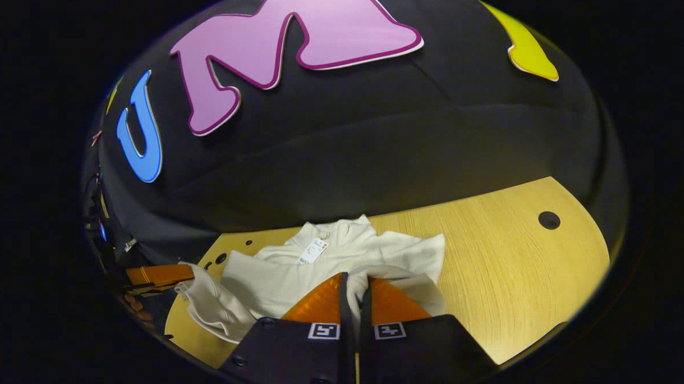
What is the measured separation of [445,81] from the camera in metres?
0.171

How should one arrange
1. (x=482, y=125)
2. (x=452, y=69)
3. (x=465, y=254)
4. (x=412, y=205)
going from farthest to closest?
(x=412, y=205), (x=465, y=254), (x=482, y=125), (x=452, y=69)

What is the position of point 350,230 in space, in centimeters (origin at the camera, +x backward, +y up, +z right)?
(-39.2, -9.4, 1.9)

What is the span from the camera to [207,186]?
0.324 meters

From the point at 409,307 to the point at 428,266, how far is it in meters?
0.186

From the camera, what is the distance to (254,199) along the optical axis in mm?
360

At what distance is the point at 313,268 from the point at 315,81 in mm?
349

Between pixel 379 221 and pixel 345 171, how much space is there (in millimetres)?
165

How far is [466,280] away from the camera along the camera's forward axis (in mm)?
195

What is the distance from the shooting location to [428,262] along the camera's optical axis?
23.8 cm

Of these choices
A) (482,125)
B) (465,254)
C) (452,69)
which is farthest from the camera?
(465,254)

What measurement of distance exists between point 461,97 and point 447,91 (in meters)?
0.026

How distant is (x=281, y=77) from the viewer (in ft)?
0.584

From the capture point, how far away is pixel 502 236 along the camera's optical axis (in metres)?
0.220

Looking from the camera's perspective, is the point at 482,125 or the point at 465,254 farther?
the point at 465,254

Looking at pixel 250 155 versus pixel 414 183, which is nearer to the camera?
pixel 250 155

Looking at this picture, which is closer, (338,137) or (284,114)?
(284,114)

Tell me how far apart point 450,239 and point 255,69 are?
423 mm

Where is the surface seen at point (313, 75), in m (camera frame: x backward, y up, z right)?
(-0.180, 0.161, -0.038)

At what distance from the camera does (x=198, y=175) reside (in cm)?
29.8

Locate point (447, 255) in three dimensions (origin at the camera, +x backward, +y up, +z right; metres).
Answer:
(-0.250, -0.120, 0.172)

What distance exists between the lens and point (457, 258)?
0.774 feet

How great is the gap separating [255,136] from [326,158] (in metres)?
0.118
